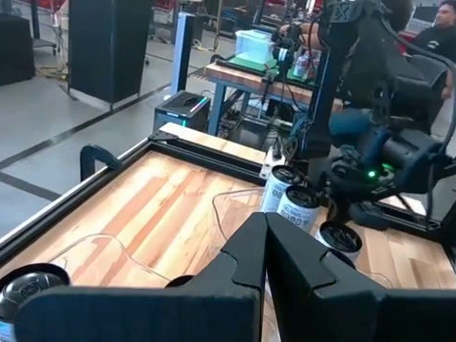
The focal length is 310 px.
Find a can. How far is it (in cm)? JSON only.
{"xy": [300, 200], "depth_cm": 43.0}
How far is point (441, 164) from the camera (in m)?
0.400
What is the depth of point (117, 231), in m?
0.521
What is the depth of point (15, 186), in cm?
178.7
